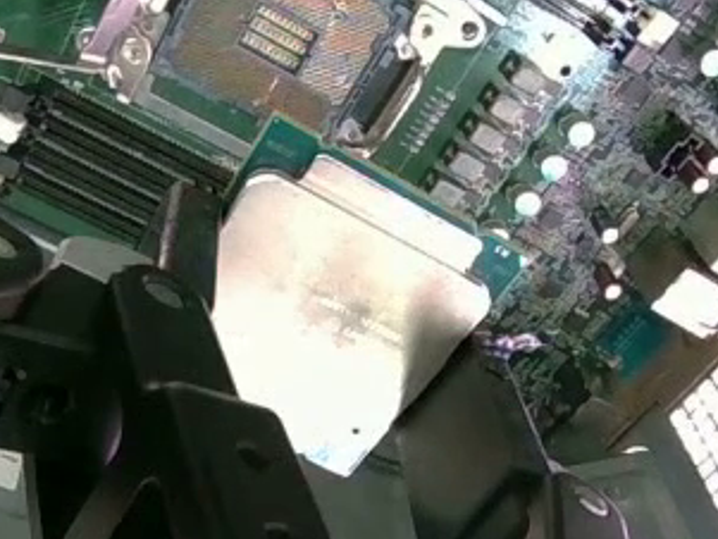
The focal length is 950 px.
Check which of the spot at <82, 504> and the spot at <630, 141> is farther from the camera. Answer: The spot at <630, 141>.
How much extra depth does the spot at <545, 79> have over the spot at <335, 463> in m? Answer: Depth difference is 0.13 m.
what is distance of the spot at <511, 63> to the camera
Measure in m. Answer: Around 0.29 m.
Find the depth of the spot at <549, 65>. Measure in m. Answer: Estimated at 0.29 m.
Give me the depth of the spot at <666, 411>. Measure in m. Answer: About 0.31 m.
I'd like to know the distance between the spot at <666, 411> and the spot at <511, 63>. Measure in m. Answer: ~0.12 m
